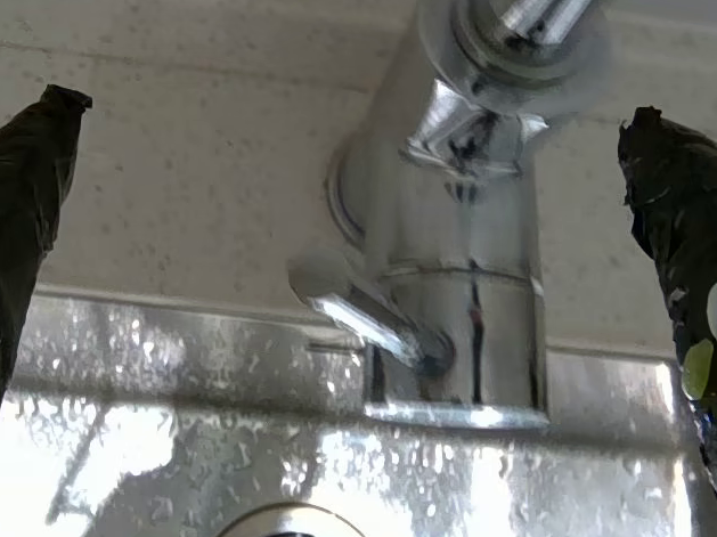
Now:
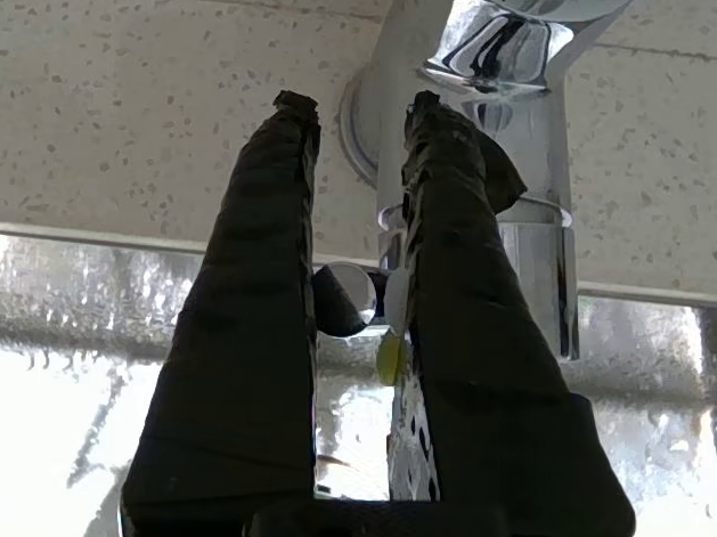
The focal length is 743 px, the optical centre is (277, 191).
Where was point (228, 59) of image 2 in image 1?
[224, 127]
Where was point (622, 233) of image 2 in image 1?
[593, 294]
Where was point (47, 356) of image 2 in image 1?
[36, 403]
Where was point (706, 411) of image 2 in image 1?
[678, 459]
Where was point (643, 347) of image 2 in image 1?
[617, 398]
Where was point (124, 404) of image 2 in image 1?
[105, 450]
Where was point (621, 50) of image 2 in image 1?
[591, 122]
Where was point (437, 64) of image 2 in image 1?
[418, 147]
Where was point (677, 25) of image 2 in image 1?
[641, 100]
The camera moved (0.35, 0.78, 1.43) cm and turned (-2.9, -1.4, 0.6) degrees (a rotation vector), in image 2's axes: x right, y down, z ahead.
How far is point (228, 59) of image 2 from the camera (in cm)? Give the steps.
Match in image 1: (224, 127)
Lens distortion: small
Without the rotation = (224, 127) rotated by (2.9, 1.4, -0.6) degrees = (241, 90)
Parallax in y = 90 - 59 = 31 px
Pixels from centre = 90 - 191 = -101 px
Depth = (focal length · move down - pixels from centre · move ahead) / parallax = (743 · 0.78 - (-101) · 1.43) / 31 = (579.54 - (-144.43)) / 31 = 723.97 / 31 = 23.4 cm
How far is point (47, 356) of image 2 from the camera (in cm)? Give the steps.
Match in image 1: (36, 403)
Lens distortion: small
Without the rotation = (36, 403) rotated by (2.9, 1.4, -0.6) degrees = (61, 364)
Parallax in x = 61 - 47 = 14 px
Pixels from centre = 61 - 277 = -216 px
Depth = (focal length · move right - pixels from centre · move ahead) / parallax = (743 · 0.35 - (-216) · 1.43) / 14 = (260.05 - (-308.88)) / 14 = 568.93 / 14 = 40.6 cm
